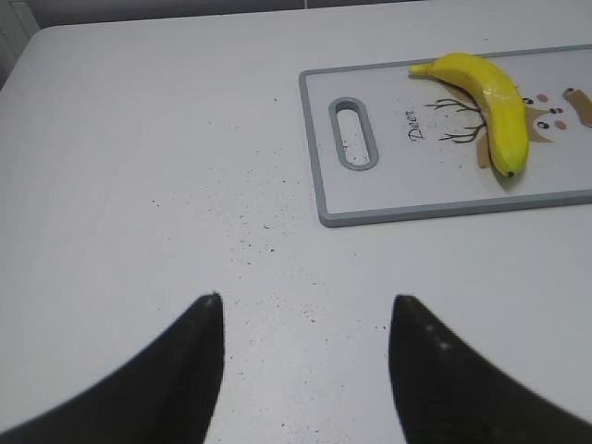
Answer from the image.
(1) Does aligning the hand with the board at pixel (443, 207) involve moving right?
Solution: yep
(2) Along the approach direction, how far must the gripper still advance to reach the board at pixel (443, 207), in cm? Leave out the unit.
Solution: 27.9
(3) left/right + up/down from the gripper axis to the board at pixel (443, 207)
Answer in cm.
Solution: right: 12.5; down: 6.9
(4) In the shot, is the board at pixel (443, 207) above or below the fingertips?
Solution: above
